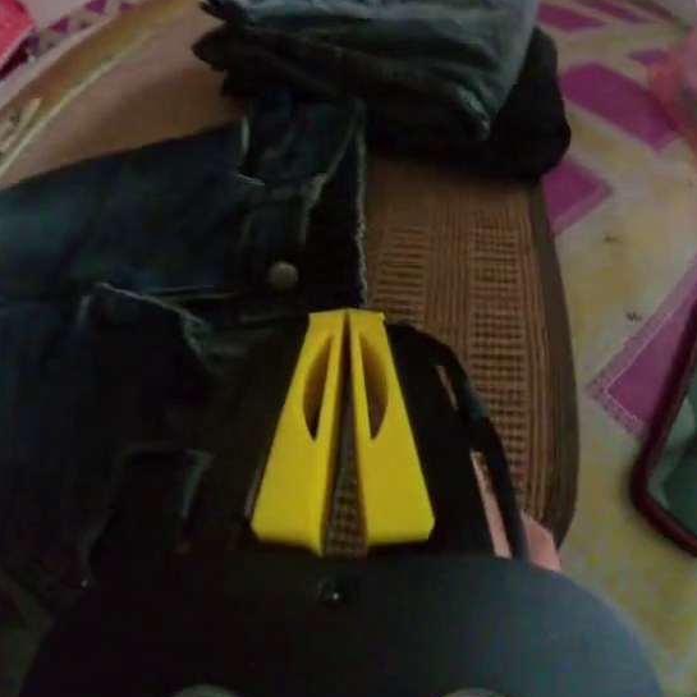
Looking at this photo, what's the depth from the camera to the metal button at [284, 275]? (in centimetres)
30.2 centimetres, roughly.
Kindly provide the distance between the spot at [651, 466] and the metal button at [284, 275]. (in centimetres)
Close to 33.4 centimetres.
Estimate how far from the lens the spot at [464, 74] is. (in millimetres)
About 270 millimetres.
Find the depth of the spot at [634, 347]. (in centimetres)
The camera is 25.6 centimetres from the spot at [634, 347].
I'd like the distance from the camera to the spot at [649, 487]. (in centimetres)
Somewhere near 20.3 centimetres.
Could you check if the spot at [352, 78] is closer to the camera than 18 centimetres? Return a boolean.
False
